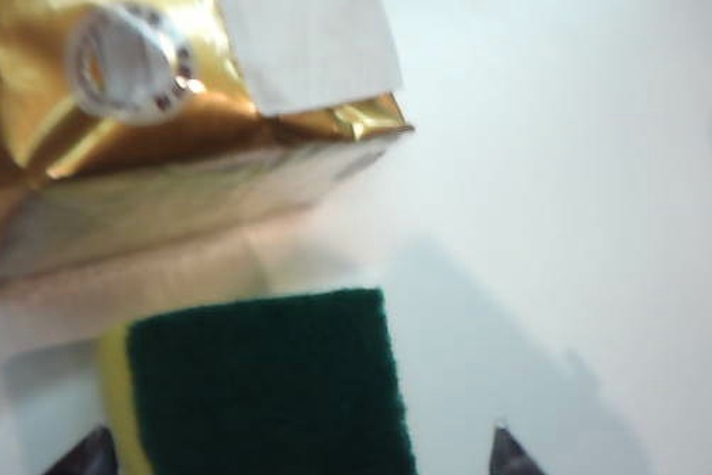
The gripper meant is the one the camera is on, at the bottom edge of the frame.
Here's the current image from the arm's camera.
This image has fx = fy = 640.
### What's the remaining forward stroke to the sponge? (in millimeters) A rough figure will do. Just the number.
40

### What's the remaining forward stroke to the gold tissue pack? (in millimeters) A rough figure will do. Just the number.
43

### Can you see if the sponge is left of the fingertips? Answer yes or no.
yes

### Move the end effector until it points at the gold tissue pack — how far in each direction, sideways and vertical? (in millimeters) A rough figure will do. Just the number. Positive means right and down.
(-39, -33)

